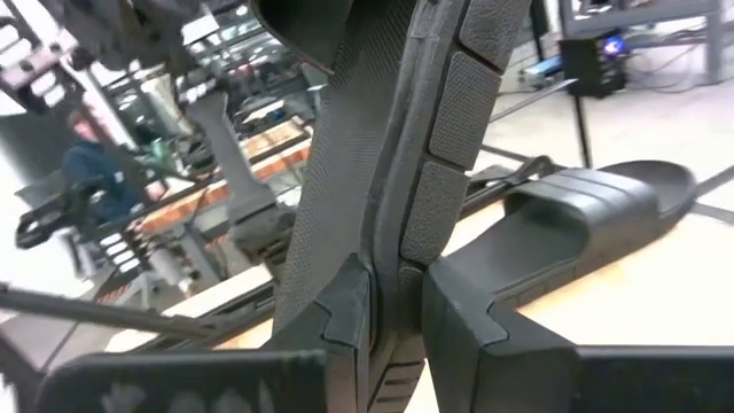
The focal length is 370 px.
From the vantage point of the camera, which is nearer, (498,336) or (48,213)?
(498,336)

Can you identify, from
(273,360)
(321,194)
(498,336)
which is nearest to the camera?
(273,360)

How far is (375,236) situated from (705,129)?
2738mm

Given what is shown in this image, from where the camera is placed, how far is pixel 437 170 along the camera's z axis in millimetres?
91

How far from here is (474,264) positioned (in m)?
0.342

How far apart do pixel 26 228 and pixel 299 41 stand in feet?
5.142

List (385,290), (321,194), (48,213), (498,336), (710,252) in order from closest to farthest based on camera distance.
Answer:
(498,336), (385,290), (321,194), (710,252), (48,213)

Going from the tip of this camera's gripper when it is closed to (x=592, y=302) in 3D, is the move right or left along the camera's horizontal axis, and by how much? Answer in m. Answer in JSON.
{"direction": "right", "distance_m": 0.172}

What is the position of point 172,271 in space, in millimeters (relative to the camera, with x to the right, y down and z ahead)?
(-834, 294, 1619)

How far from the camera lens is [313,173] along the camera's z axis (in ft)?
0.539

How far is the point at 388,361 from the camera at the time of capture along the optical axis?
0.098m

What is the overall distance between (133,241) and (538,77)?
3.827 m

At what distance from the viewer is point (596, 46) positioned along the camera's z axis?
109.55 inches

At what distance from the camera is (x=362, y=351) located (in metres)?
0.072

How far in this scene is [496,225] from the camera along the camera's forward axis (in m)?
0.383

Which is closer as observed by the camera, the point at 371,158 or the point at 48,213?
the point at 371,158

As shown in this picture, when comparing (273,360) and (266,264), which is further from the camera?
(266,264)

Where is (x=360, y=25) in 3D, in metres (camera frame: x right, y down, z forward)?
(-0.001, -0.073, 0.153)

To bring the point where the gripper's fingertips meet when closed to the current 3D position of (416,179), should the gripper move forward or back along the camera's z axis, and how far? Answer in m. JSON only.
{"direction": "back", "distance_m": 0.019}

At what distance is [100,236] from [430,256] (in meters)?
1.754

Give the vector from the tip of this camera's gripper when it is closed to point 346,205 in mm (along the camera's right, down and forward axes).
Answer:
(-17, -18, 30)

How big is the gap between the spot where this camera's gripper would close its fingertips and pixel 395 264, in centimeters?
1.8

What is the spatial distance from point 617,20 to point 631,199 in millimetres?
3273

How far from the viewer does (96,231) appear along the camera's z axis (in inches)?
58.79

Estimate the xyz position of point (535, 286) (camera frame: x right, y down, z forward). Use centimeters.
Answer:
(14.3, 6.9, 31.1)

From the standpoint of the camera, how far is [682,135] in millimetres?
2064

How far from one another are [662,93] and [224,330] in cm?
324.8
